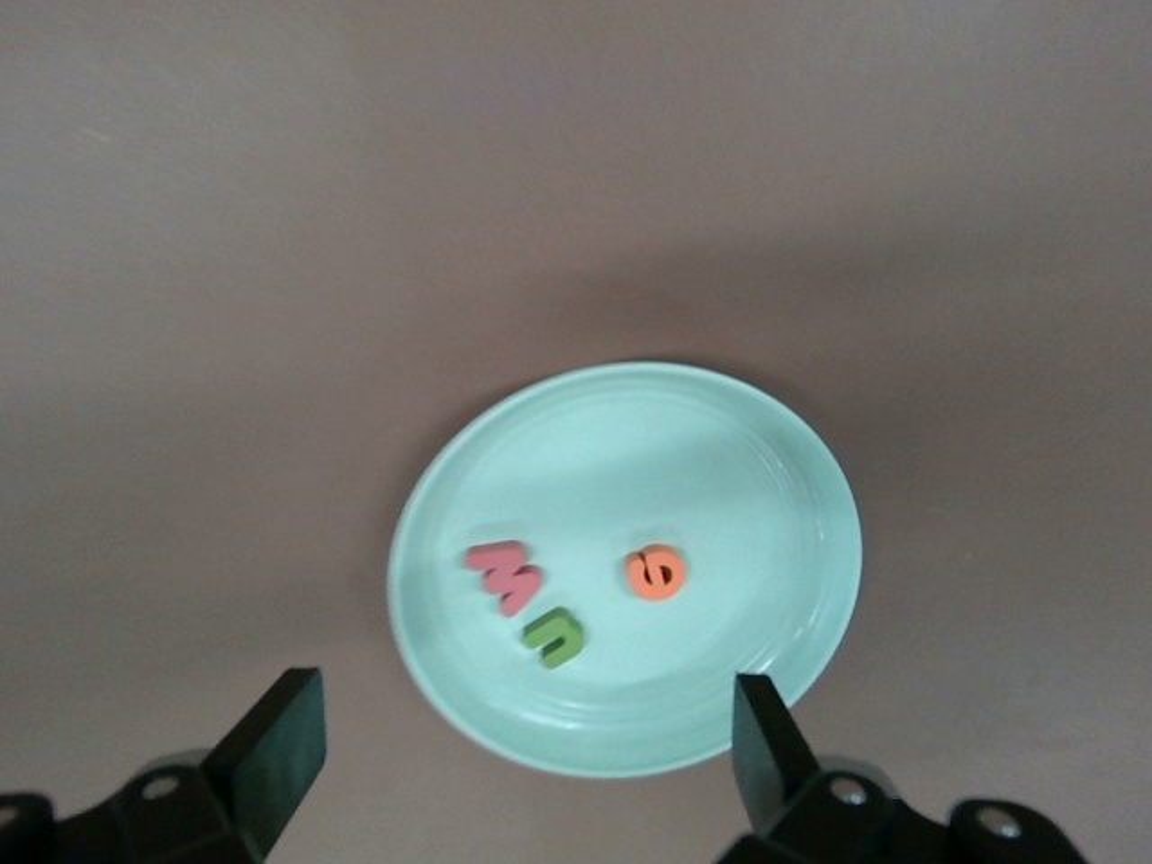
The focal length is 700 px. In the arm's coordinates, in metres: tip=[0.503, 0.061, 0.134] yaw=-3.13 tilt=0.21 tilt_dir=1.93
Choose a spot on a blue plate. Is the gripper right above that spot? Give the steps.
Blue plate: pixel (602, 463)
Spot straight below the gripper: (528, 482)
Gap right in the image ≈ 0.030 m
Gap up in the image ≈ 0.008 m
Image right, in the arm's axes = (cos(yaw), sin(yaw)) = (cos(-3.13), sin(-3.13)) = (-1.000, -0.012)
Image up, in the arm's axes = (-sin(yaw), cos(yaw)) = (0.012, -1.000)
Move = gap right × image right + gap up × image up = 0.030 × (-1.000, -0.012) + 0.008 × (0.012, -1.000) = (-0.030, -0.008) m
Goal = tip + move = (0.503, 0.061) + (-0.030, -0.008) = (0.473, 0.053) m
Length of the move = √((-0.030)² + (-0.008)²) = 0.031 m
Lined up (within 0.02 m)? 0.031 ≥ 0.02, so no
